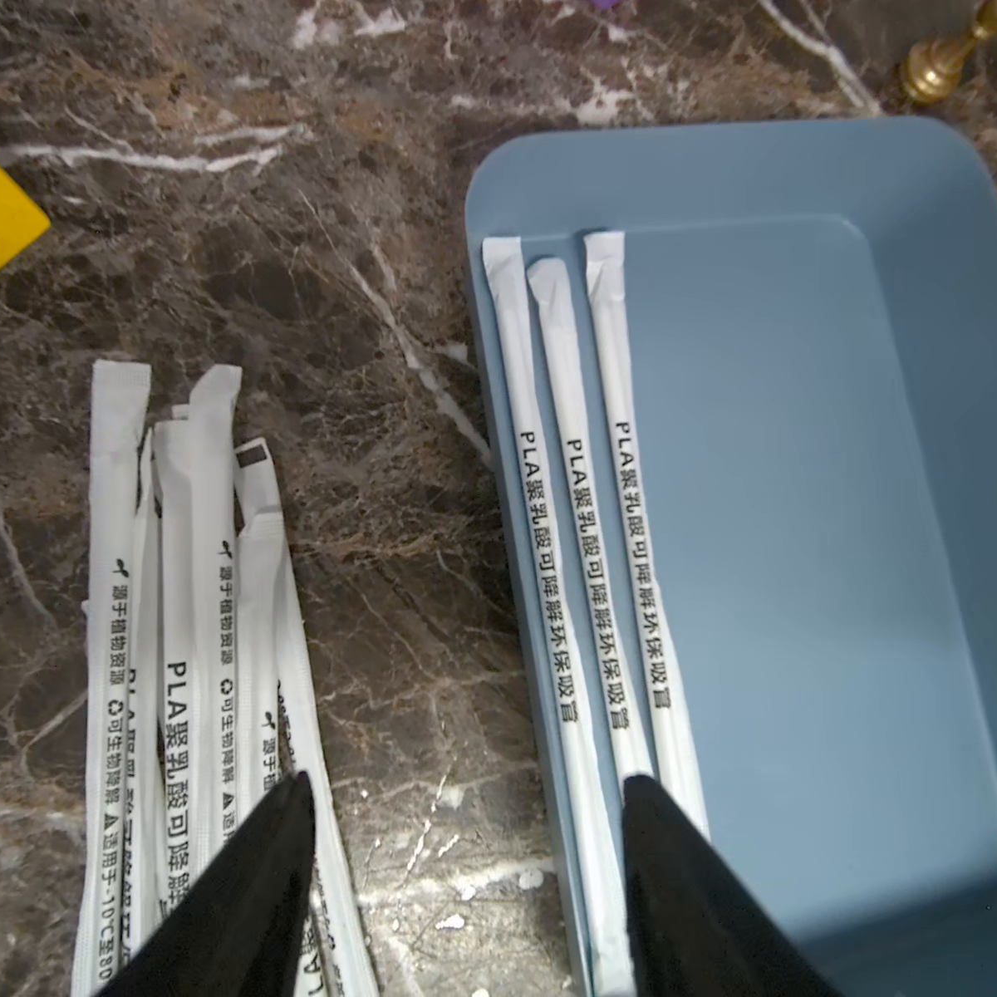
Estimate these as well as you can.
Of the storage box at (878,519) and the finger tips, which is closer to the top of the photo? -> The storage box at (878,519) is nearer the top of the photo than the finger tips.
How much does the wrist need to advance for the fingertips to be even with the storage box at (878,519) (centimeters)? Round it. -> Approx. 12 cm.
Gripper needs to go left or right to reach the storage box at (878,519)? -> Right, that's it.
